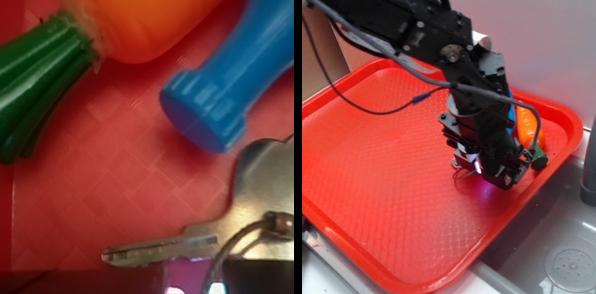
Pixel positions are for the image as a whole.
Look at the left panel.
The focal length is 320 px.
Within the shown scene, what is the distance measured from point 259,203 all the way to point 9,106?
0.056m

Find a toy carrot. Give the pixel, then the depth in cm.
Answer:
(121, 5), 6.3 cm

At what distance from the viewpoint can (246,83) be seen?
2.29 inches

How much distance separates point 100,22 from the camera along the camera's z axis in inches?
2.56

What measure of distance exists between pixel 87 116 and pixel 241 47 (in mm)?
42

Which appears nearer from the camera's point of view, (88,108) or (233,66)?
(233,66)

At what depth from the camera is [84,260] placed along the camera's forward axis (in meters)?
0.075

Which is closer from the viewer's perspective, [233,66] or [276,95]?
[233,66]

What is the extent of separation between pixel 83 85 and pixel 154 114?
0.020m

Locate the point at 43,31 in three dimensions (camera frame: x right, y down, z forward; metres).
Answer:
(-0.020, -0.023, 0.066)

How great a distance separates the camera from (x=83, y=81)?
0.085 m

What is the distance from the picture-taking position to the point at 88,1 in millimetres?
64

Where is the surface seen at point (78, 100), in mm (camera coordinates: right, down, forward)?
(-18, -12, 84)

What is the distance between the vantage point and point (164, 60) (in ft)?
0.279

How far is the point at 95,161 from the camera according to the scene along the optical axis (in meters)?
0.080

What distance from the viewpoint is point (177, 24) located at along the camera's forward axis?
0.068 metres

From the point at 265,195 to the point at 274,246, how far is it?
0.012m
